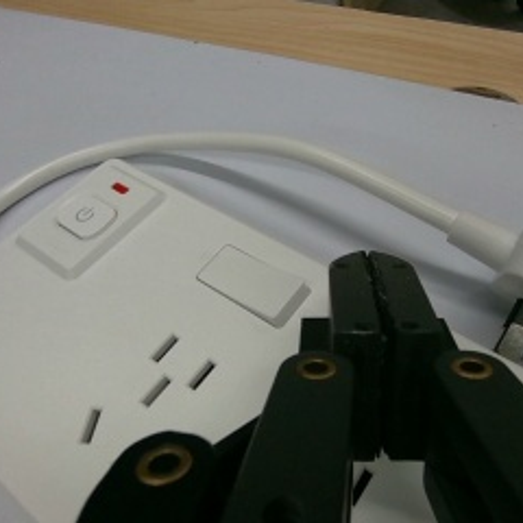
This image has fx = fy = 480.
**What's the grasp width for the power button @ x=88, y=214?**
1.2 cm.

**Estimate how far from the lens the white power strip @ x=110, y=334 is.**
12.0 cm.

